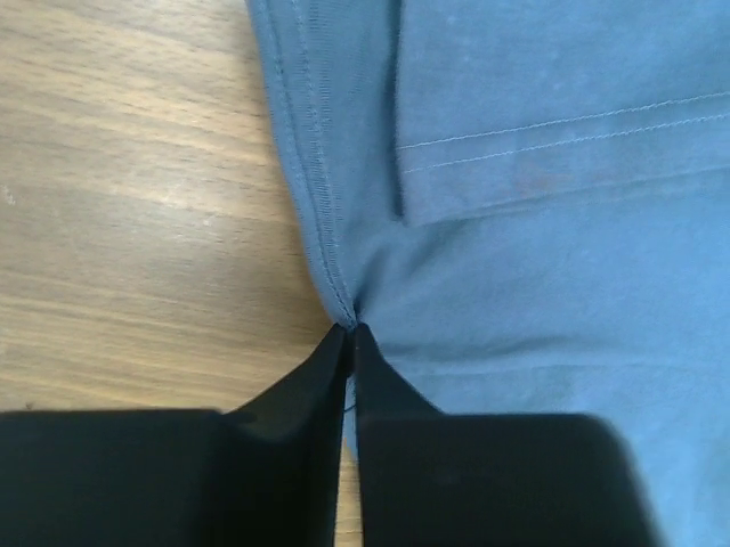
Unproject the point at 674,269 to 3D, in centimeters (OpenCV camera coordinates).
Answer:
(11.1, -0.4, 16.0)

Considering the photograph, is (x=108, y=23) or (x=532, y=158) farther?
(x=532, y=158)

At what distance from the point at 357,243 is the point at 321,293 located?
0.02 metres

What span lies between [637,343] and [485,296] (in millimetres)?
69

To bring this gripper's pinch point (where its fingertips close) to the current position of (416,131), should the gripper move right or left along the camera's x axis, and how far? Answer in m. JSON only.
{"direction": "right", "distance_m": 0.020}

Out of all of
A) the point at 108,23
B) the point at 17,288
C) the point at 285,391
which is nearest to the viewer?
the point at 285,391

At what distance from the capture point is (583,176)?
142 millimetres

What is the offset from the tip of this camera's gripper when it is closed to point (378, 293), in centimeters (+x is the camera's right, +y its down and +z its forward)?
(0.9, -1.2, 0.0)

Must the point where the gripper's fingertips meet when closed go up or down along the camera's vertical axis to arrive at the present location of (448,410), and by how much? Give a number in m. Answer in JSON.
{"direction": "down", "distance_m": 0.036}

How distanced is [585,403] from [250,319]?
0.14 m

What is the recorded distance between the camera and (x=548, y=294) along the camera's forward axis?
0.518ft

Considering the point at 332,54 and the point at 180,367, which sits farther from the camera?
the point at 180,367

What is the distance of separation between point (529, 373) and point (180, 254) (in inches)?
5.28

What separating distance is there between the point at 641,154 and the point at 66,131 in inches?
6.66

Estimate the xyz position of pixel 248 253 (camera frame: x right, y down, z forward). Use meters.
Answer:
(-0.038, -0.008, 0.140)

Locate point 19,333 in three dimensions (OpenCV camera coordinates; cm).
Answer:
(-11.2, 1.7, 14.2)

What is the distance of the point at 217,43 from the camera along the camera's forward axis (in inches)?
4.48

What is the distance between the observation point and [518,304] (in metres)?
0.16

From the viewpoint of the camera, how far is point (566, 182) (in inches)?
5.61

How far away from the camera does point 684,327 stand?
0.565ft

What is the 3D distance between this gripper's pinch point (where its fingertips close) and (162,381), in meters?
0.07

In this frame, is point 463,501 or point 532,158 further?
point 532,158

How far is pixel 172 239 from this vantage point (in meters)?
0.14

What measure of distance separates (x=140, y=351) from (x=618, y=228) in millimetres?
168

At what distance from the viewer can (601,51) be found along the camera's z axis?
126 millimetres

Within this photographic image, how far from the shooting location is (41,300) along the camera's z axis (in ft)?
0.45

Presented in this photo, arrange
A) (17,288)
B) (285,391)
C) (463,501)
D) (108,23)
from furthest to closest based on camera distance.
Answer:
(17,288) → (108,23) → (285,391) → (463,501)
